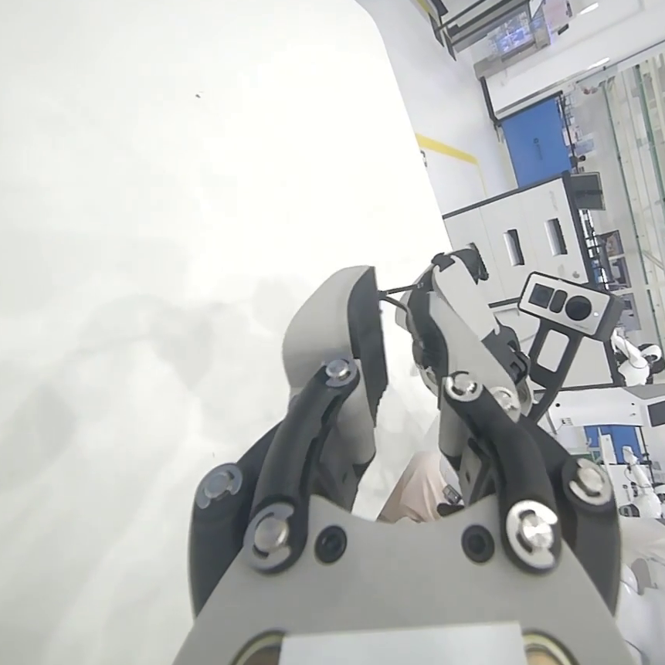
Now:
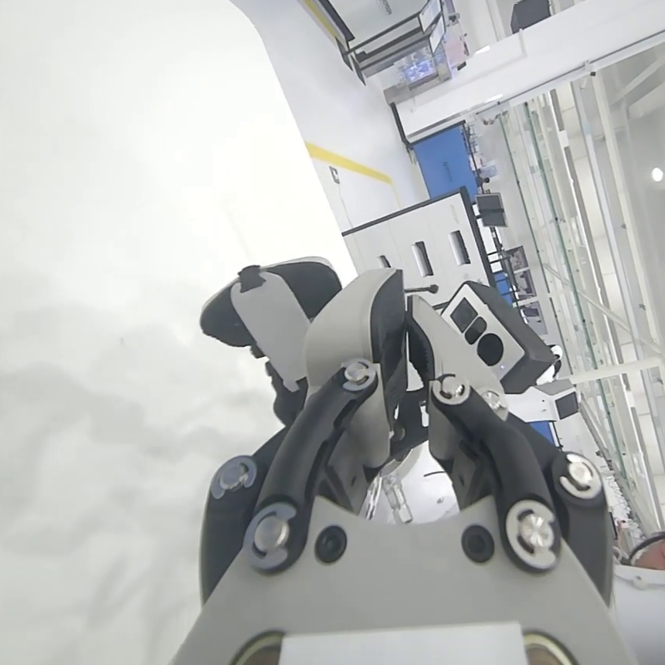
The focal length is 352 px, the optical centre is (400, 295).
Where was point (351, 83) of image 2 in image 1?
[442, 60]
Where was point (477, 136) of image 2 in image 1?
[574, 106]
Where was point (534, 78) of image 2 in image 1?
[650, 35]
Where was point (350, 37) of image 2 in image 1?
[443, 11]
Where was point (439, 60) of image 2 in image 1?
[538, 25]
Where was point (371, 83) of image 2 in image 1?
[461, 57]
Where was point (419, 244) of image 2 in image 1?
[512, 232]
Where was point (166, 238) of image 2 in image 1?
[313, 239]
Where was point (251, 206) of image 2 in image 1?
[373, 204]
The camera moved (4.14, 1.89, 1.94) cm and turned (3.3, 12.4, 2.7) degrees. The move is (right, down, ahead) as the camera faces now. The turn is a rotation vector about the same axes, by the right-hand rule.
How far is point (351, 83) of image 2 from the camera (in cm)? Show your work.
Same point in image 1: (442, 60)
Lens distortion: small
With the camera's turn undone = (442, 60) rotated by (-3.3, -12.4, -2.7) degrees = (355, 88)
Disparity in y = 88 - 83 = 5 px, too small to triangulate
Estimated depth ≈ 297.6 cm
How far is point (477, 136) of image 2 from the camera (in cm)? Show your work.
Same point in image 1: (574, 106)
Lens distortion: small
With the camera's turn undone = (574, 106) rotated by (-3.3, -12.4, -2.7) degrees = (476, 139)
Disparity in y = 139 - 136 = 3 px, too small to triangulate
Estimated depth ≈ 460.6 cm
